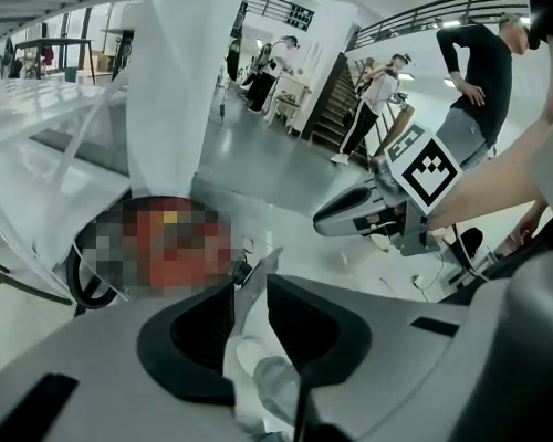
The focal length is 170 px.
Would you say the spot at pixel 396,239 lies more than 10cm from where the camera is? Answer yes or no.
Yes.
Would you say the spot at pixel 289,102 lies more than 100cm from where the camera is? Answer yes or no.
Yes.
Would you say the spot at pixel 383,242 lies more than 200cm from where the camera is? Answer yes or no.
No.
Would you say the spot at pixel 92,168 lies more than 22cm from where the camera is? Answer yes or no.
Yes.
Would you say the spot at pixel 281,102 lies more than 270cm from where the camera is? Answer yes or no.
No.
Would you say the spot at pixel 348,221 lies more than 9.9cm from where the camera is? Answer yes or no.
Yes.
